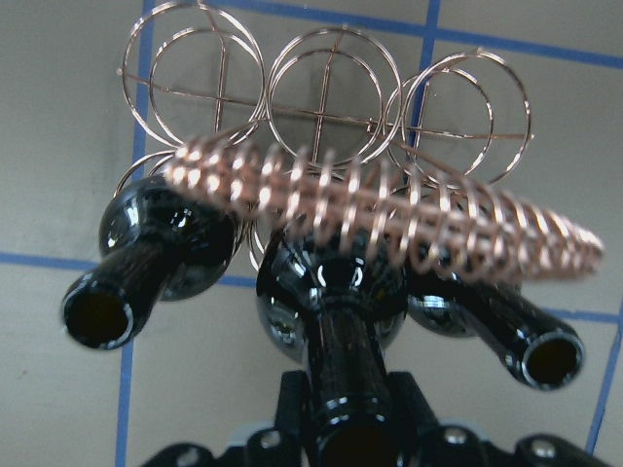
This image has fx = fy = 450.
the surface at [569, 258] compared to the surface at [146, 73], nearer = the surface at [569, 258]
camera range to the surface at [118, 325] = 156 millimetres
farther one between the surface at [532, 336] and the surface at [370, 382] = the surface at [532, 336]
